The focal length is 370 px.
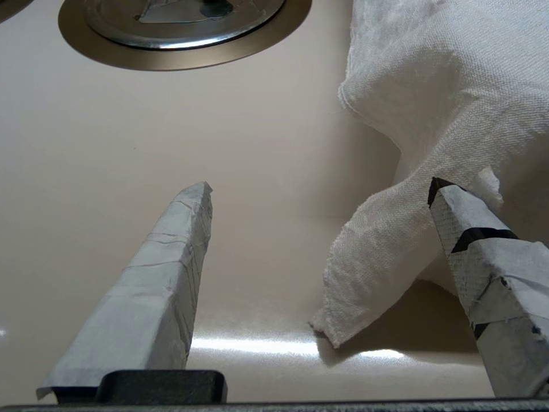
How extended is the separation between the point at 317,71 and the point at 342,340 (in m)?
0.207

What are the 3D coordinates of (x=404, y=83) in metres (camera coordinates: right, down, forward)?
(0.050, -0.047, 0.138)

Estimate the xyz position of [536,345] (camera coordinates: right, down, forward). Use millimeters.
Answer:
(48, 26, 64)

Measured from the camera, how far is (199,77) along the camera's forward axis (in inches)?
11.65

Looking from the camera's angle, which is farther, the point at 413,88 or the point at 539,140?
the point at 413,88

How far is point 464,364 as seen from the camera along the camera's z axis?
17.9 cm

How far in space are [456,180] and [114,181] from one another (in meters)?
0.215

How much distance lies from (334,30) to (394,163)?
0.148m

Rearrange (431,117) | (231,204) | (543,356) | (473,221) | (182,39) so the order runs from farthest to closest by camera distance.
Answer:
(182,39)
(231,204)
(431,117)
(473,221)
(543,356)

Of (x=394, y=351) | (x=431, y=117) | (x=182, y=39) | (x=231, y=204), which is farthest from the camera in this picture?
(x=182, y=39)

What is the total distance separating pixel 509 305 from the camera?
0.235 feet

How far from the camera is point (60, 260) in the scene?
223mm

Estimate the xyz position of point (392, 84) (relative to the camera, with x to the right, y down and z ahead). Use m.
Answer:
(0.047, -0.048, 0.142)

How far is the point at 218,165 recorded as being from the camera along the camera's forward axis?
0.823 feet

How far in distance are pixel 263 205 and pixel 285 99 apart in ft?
0.305

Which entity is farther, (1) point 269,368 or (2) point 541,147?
(1) point 269,368

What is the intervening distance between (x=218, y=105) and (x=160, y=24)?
111 mm

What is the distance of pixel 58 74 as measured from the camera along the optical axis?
309 mm

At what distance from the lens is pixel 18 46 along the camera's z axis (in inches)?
13.06

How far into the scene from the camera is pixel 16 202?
0.810 feet

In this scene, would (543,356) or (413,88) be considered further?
(413,88)

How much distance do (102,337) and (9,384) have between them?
0.577 feet

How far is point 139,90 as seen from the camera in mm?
293
